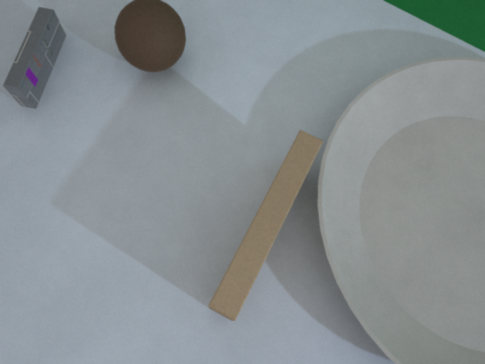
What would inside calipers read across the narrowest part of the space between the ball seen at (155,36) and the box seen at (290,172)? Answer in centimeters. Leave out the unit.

12.0

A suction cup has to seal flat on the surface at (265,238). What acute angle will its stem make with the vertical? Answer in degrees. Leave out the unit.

0

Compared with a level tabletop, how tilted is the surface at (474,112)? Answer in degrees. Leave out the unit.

32

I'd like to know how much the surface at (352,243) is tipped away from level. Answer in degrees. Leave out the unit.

33

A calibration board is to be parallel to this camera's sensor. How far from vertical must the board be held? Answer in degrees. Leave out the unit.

70

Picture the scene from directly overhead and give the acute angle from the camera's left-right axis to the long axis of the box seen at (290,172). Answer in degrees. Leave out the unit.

63

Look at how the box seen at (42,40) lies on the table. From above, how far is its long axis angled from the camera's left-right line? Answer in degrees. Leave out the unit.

80

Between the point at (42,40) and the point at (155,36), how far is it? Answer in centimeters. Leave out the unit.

9.6

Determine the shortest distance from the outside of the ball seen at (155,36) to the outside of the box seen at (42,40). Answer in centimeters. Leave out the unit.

5.4

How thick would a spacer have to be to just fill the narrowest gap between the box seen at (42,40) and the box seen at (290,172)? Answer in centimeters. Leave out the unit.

20.2

